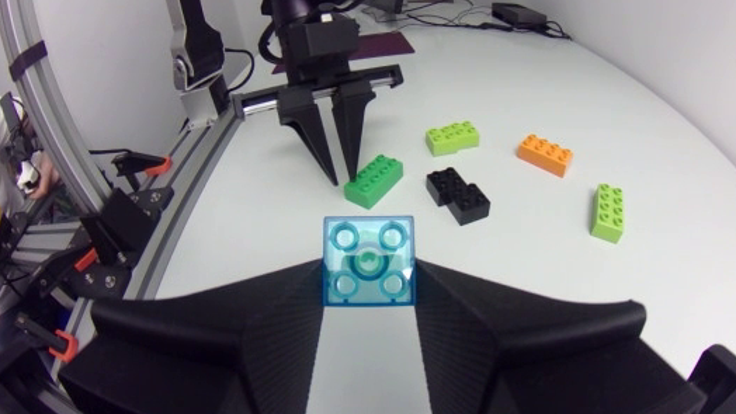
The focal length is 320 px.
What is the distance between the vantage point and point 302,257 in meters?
0.289

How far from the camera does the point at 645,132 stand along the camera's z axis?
36.3 centimetres

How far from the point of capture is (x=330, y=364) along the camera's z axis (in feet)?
0.697

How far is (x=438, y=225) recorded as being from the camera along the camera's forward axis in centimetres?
29.7

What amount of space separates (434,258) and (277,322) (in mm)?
227

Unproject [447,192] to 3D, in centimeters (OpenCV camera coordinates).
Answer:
(7.7, -1.3, 30.4)

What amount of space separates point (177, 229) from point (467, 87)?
0.496 m

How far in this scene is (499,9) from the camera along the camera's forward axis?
0.918 meters

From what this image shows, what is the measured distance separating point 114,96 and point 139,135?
250 millimetres

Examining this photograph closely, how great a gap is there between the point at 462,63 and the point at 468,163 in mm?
361

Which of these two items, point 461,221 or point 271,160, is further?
point 271,160

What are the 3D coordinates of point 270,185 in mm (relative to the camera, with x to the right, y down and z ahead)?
(-118, -24, 373)

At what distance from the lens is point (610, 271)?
0.223 m

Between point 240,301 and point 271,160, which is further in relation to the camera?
point 271,160

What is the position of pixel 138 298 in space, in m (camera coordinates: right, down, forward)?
(-0.217, 0.091, 0.237)

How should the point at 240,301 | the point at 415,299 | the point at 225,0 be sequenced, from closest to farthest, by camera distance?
the point at 240,301 → the point at 415,299 → the point at 225,0

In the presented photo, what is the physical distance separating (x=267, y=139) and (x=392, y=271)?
407 millimetres

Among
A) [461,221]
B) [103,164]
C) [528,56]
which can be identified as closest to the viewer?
[461,221]

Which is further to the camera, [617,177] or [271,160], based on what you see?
[271,160]

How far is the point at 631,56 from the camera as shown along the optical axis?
20.41 inches

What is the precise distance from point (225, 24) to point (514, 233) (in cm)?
271.7

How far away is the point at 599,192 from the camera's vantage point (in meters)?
0.268

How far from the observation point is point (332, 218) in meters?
0.109
